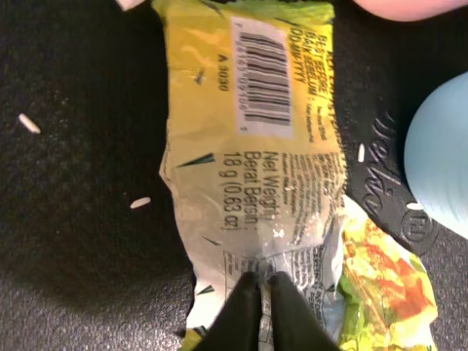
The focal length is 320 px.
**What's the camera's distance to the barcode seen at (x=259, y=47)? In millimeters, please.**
Approximately 87 mm

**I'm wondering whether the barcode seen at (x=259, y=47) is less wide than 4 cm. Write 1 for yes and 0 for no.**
1

